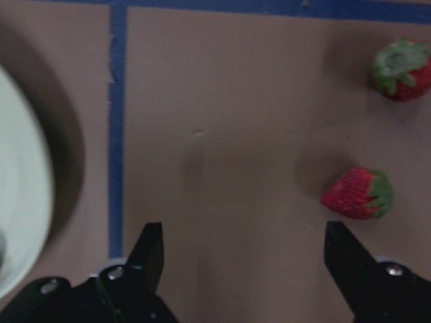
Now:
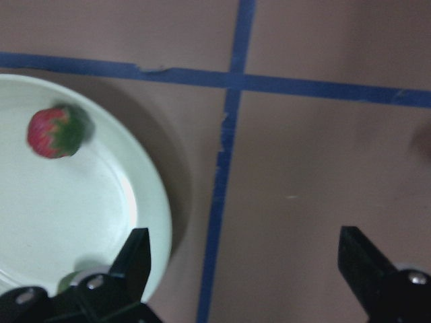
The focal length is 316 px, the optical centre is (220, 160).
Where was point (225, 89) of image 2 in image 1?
[108, 6]
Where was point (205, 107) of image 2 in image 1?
[88, 28]
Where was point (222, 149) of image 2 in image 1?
[113, 80]
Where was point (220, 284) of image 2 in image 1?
[131, 246]
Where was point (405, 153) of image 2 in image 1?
[318, 74]
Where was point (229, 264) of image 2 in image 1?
[138, 221]
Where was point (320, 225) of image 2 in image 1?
[235, 166]
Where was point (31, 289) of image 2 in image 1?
on the gripper
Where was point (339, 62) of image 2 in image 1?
out of view
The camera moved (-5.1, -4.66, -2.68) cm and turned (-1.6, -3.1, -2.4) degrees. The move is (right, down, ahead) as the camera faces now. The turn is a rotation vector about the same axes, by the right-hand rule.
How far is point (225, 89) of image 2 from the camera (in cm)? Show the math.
Match in image 1: (108, 6)
Lens distortion: small
Corrected for the turn = (108, 6) rotated by (1.6, 3.1, 2.4) degrees = (132, -7)
Parallax in y = -7 − 89 = -96 px
Pixels from centre = -7 − 160 = -167 px
Depth = (focal length × move down − pixels from centre × move ahead) / parallax = (316 × (-4.66) − (-167) × (-2.68)) / (-96) = (-1472.56 − 447.56) / (-96) = -1920.12 / (-96) = 20.0 cm
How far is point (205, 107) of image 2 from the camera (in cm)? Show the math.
Match in image 1: (88, 28)
Lens distortion: small
Corrected for the turn = (88, 28) rotated by (1.6, 3.1, 2.4) degrees = (112, 15)
Parallax in x = 112 − 205 = -93 px
Pixels from centre = 112 − 220 = -108 px
Depth = (focal length × move right − pixels from centre × move ahead) / parallax = (316 × (-5.1) − (-108) × (-2.68)) / (-93) = (-1611.6 − 289.44) / (-93) = -1901.04 / (-93) = 20.4 cm
